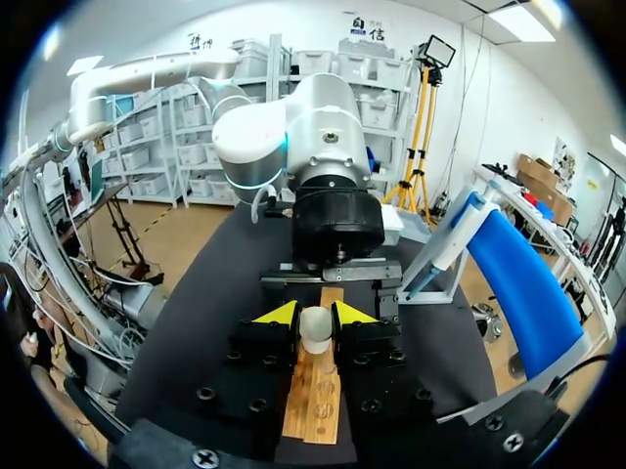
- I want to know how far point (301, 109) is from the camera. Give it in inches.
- 9 in.
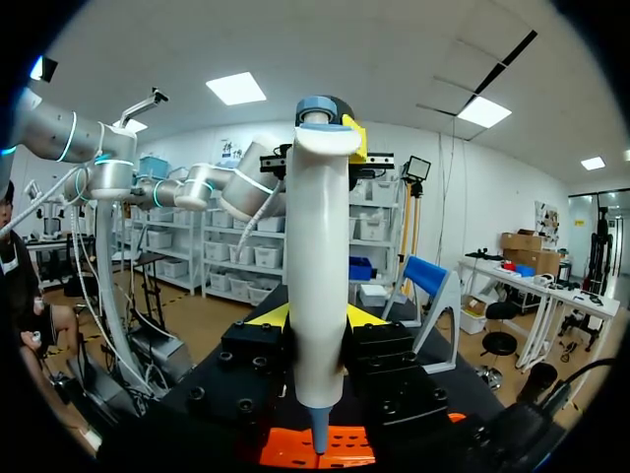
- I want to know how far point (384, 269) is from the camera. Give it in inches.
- 104 in.
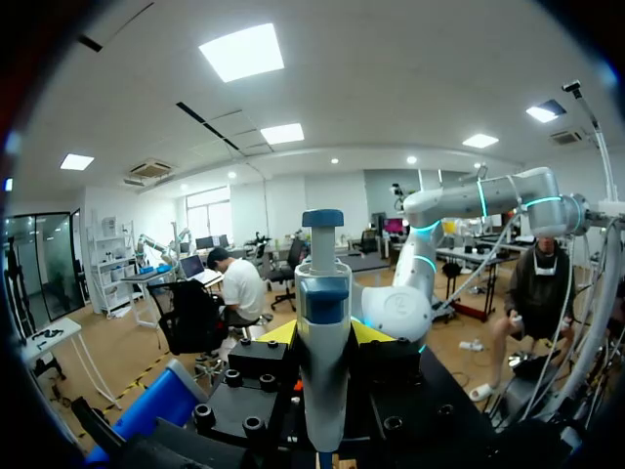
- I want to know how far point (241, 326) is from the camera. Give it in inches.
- 67 in.
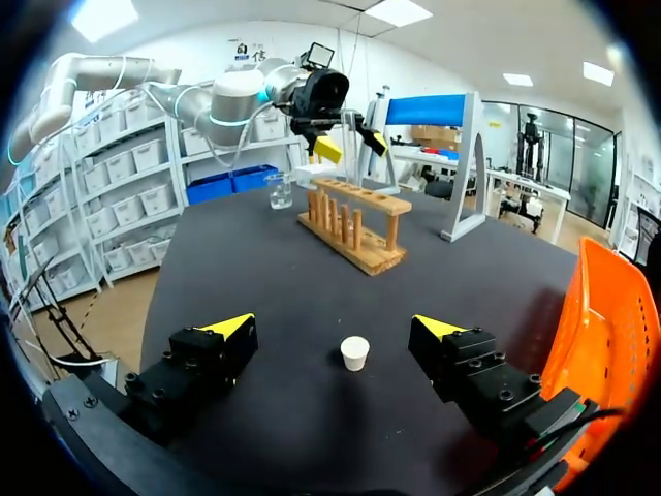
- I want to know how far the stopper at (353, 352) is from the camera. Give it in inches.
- 6 in.
